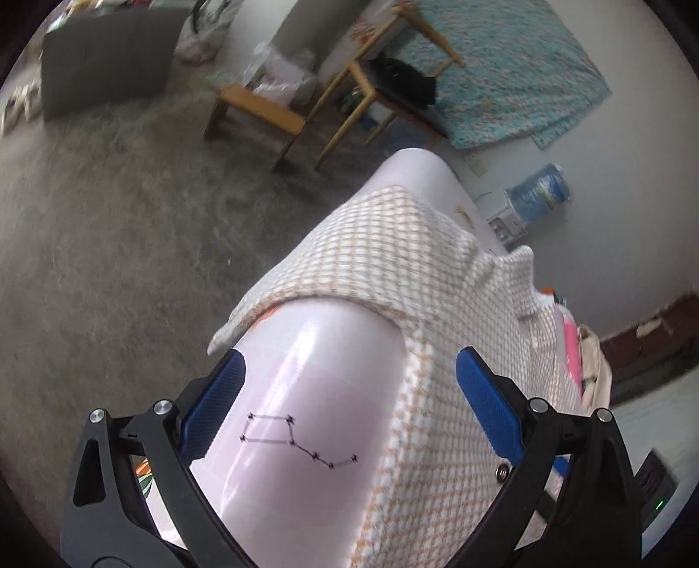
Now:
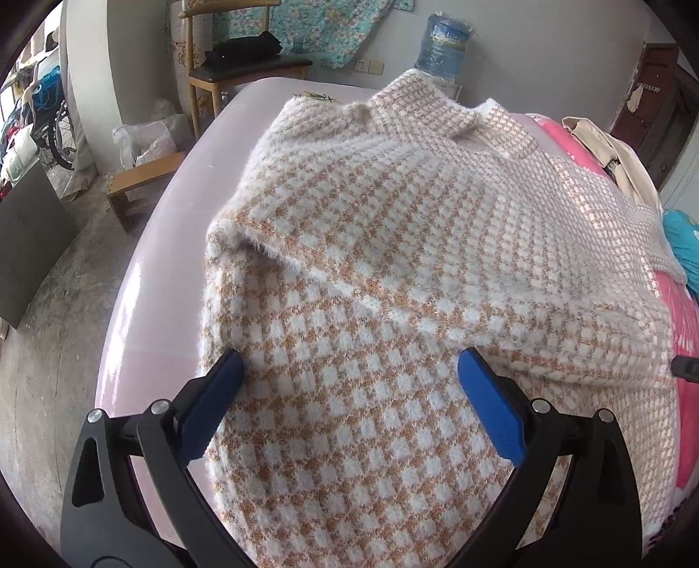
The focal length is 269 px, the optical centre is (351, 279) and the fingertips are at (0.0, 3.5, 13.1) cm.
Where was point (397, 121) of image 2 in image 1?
[502, 289]
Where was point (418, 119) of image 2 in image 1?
[511, 294]
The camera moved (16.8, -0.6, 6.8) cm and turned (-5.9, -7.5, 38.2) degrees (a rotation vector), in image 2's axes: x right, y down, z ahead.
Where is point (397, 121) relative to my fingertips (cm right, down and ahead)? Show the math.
In image 1: (502, 289)
Lens distortion: too large to triangulate
Estimated depth ≈ 23.8 cm
Right of the camera ≈ 4.7 cm
Down from the camera ≈ -16.1 cm
From the fingertips = (right, down, depth) − fingertips = (4.7, -16.1, 23.8) − (0.0, 3.5, 13.1) = (4.7, -19.6, 10.7) cm
Between the fingers? no
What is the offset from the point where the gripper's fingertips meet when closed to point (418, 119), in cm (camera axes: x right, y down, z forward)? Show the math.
In image 1: (511, 294)
Lens distortion: too large to triangulate
Estimated depth ≈ 25.0 cm
Right of the camera ≈ 7.3 cm
Down from the camera ≈ -17.4 cm
From the fingertips = (right, down, depth) − fingertips = (7.3, -17.4, 25.0) − (0.0, 3.5, 13.1) = (7.3, -20.9, 11.9) cm
Between the fingers? no
